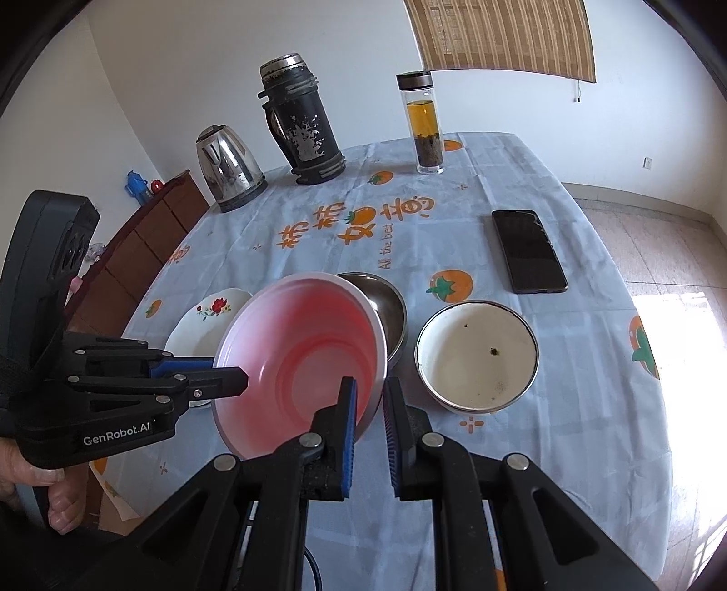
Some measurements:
Quick check: how far is the spot at pixel <333, 383> from the spot at pixel <461, 274>?
A. 23 centimetres
B. 44 centimetres
A.

Quick check: how far is the spot at pixel <247, 474> from the spot at pixel <383, 186>?
A. 54 centimetres
B. 38 centimetres
A.

Quick check: how far is the spot at pixel <576, 262> from the spot at pixel <263, 382>?
A. 21 centimetres
B. 6 centimetres
C. 11 centimetres
D. 38 centimetres
D.

